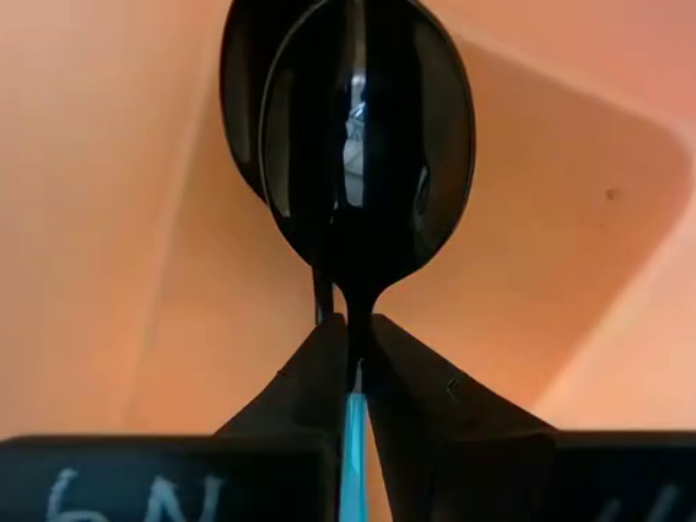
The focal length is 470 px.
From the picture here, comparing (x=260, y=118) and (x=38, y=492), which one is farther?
(x=260, y=118)

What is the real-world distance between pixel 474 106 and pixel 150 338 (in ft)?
0.334

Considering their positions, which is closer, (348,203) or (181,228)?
(348,203)

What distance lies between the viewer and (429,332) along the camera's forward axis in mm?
124

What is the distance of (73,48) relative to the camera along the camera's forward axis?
0.098 meters

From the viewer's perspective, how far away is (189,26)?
0.096 m

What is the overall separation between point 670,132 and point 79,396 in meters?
0.168

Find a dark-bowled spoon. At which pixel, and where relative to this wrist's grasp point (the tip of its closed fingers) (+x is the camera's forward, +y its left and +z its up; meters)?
(366, 145), offset (-0.022, 0.001, 0.039)

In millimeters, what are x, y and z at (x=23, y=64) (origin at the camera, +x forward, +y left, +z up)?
(100, 72, 44)

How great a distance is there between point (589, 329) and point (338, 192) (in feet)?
0.248

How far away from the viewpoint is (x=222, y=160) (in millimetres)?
107

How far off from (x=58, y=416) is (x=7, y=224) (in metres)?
0.064

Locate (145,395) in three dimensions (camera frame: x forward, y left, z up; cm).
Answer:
(13.7, 6.0, -4.0)

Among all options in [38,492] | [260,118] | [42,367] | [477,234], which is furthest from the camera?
[42,367]

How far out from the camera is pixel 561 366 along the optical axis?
126 mm

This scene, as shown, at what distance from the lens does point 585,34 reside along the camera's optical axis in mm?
94

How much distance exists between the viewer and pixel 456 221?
9.7 centimetres

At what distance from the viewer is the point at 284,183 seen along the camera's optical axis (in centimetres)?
9.2
